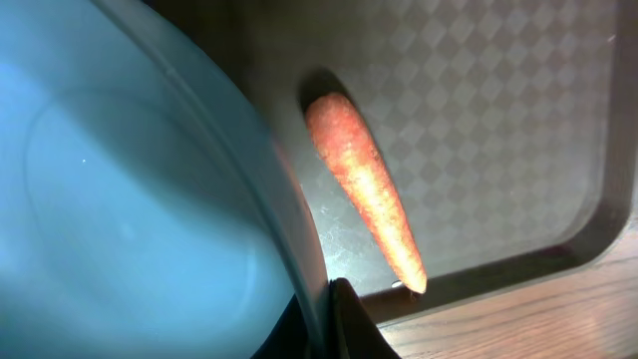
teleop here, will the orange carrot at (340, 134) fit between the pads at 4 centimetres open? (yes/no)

yes

